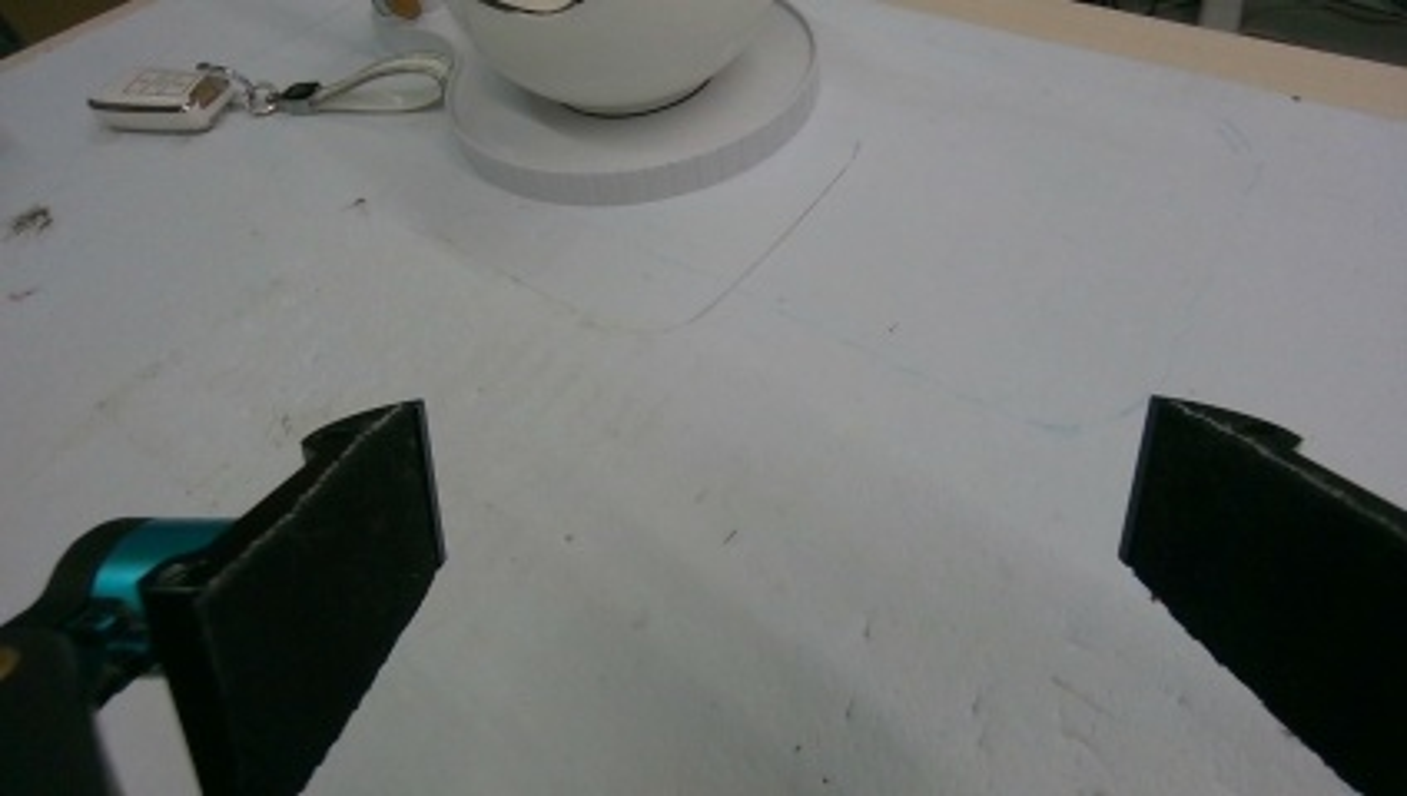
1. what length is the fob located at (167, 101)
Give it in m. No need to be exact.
~0.06m
